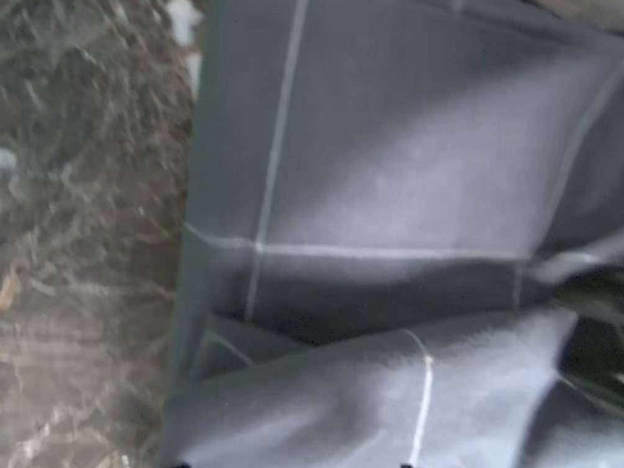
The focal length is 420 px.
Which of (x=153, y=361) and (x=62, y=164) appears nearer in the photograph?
(x=62, y=164)

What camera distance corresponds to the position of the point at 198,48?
0.110 metres

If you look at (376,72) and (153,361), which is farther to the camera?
(153,361)

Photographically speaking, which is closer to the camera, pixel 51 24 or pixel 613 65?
pixel 51 24

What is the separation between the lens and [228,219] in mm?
122

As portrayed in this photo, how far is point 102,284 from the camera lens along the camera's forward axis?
126 mm

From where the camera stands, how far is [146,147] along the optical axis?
11.6 cm

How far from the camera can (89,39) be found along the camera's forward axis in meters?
0.105

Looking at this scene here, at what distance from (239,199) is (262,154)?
0.045ft

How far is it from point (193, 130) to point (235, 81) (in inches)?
0.68

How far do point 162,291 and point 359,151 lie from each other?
0.074 meters

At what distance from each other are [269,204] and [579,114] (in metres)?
0.100

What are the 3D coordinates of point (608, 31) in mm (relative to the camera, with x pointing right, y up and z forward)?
(89, 57, 131)

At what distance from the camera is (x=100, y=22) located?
0.104 m

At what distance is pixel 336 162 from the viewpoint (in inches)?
4.75

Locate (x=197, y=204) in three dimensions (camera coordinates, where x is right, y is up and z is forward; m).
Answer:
(-0.034, 0.008, 0.121)

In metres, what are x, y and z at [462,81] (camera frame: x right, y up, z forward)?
(0.042, 0.040, 0.122)

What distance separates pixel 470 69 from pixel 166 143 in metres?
0.088

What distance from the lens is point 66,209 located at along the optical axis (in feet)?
0.383

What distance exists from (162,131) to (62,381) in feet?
0.284

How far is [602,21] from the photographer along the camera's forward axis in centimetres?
13.0
